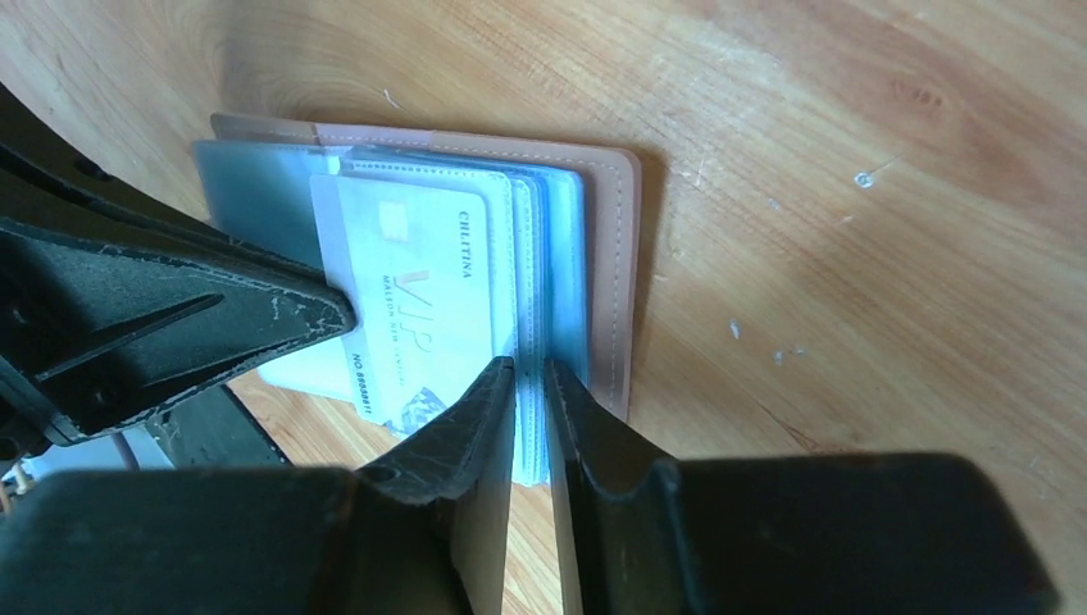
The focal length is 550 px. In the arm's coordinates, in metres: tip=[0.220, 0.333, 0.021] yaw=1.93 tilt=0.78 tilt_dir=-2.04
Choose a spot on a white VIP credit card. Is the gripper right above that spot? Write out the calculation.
White VIP credit card: at (401, 231)
Where the gripper would land: (541, 355)
Error right in the picture ≈ -0.030 m
Error up in the picture ≈ 0.037 m
Picture right, in the arm's axes = (cos(yaw), sin(yaw)) = (cos(1.93), sin(1.93)) = (-0.352, 0.936)
Picture up, in the arm's axes = (-sin(yaw), cos(yaw)) = (-0.936, -0.352)
Move = error right × picture right + error up × picture up = -0.030 × (-0.352, 0.936) + 0.037 × (-0.936, -0.352) = (-0.024, -0.041) m
Target = tip + move = (0.220, 0.333) + (-0.024, -0.041) = (0.196, 0.292) m
Length of the move = √((-0.024)² + (-0.041)²) = 0.048 m
Lined up (within 0.02 m)? 0.048 ≥ 0.02, so no
